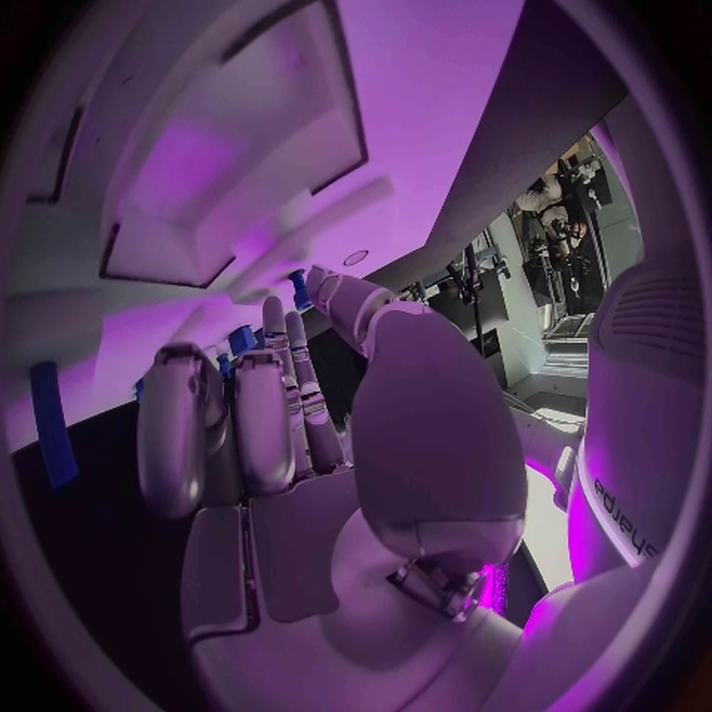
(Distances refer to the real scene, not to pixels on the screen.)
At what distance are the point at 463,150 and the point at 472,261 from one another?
685 mm

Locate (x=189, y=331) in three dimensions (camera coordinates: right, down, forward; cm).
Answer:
(-11.8, -1.4, 11.8)

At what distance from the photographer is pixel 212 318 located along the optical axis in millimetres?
124

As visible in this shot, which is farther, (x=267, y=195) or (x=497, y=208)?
(x=497, y=208)

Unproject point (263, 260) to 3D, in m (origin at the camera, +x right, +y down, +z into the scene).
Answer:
(-0.046, -0.040, 0.096)

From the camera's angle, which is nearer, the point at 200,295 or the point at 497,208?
the point at 200,295

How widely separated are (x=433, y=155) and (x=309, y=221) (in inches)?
2.68

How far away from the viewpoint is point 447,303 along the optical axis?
4.452 ft

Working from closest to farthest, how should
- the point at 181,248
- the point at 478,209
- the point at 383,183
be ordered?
the point at 181,248 < the point at 383,183 < the point at 478,209

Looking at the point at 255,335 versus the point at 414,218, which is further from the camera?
the point at 255,335

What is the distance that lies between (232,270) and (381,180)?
0.278 feet

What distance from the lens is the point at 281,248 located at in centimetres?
9.3

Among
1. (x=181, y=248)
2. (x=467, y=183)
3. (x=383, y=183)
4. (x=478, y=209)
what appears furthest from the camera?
(x=478, y=209)

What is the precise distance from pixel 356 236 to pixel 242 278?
72 millimetres

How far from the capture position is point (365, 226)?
110mm

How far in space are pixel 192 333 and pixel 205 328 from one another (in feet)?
0.036

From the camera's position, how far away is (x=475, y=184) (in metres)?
0.128

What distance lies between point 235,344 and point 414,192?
0.563 ft

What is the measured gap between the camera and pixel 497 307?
3.982 feet

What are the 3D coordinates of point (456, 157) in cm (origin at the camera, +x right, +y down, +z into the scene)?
(5.8, -8.7, 8.0)

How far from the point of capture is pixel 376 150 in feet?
0.208

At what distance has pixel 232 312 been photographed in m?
0.133

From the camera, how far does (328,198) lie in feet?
0.260
